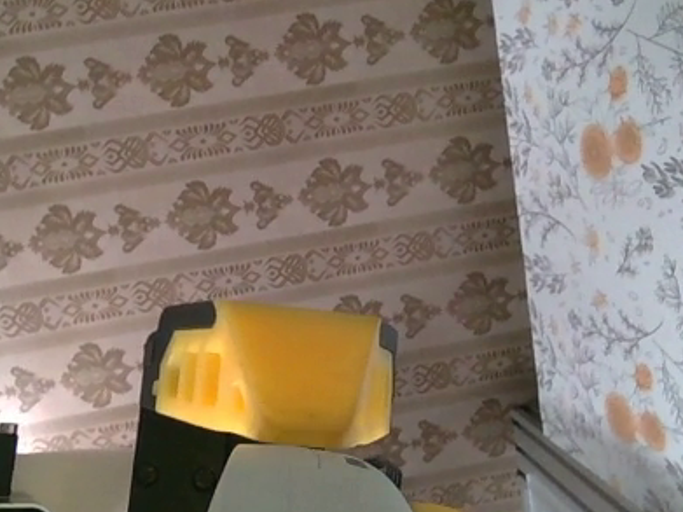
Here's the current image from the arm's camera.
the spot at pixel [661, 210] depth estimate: 0.443m
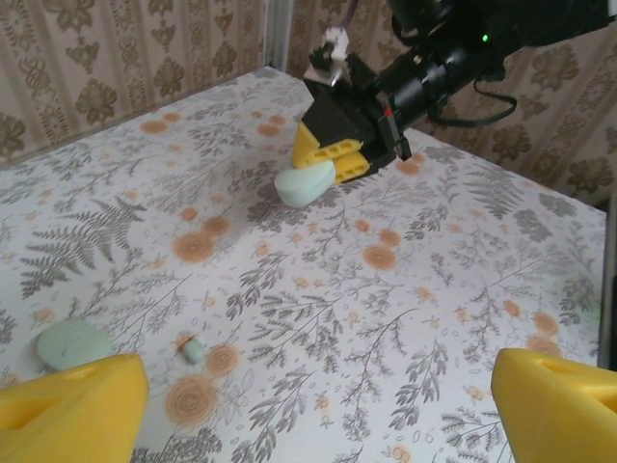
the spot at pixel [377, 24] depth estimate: 0.713m
